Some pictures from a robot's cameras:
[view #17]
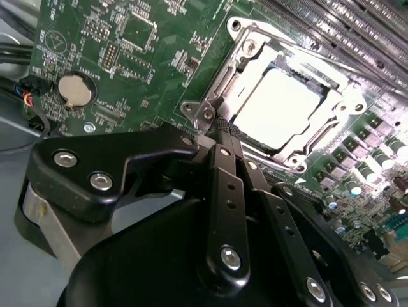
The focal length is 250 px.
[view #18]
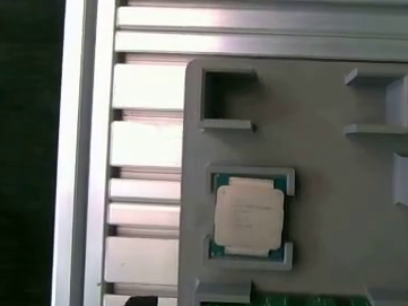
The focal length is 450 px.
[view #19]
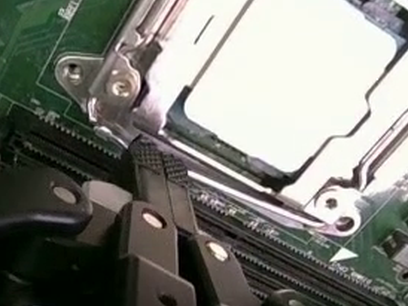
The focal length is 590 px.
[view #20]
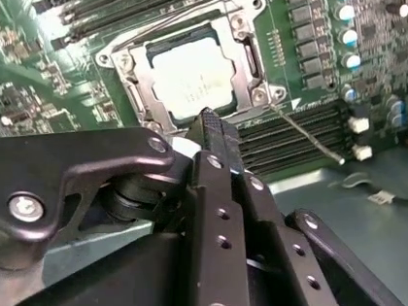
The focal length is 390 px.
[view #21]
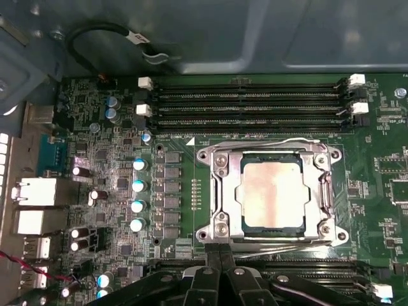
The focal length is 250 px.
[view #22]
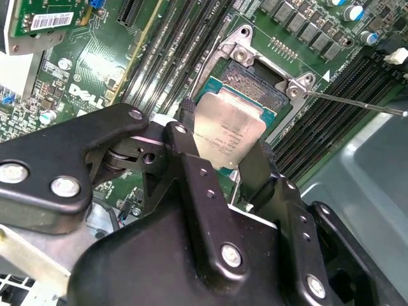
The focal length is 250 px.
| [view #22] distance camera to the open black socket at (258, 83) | 17.7 cm |
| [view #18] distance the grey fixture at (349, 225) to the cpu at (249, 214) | 6.8 cm |
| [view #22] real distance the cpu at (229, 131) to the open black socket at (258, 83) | 5.2 cm |
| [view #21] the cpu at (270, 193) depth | 16.9 cm |
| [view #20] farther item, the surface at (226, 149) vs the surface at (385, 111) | the surface at (385, 111) |
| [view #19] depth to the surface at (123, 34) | 14.9 cm |
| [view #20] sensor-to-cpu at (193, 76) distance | 22.8 cm |
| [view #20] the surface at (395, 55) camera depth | 23.6 cm |
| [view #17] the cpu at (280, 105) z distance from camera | 15.3 cm |
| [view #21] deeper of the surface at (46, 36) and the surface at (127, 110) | the surface at (127, 110) |
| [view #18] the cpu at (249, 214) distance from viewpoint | 28.5 cm |
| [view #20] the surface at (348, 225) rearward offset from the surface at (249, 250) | 12.3 cm |
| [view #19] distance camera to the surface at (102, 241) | 11.0 cm |
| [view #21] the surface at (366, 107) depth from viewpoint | 16.7 cm |
